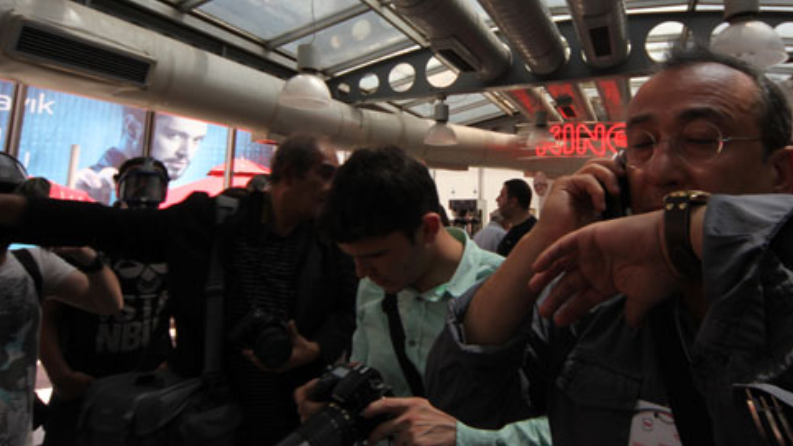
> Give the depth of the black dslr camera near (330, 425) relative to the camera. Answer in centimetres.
72.0 cm
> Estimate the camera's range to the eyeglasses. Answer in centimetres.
62.9 cm
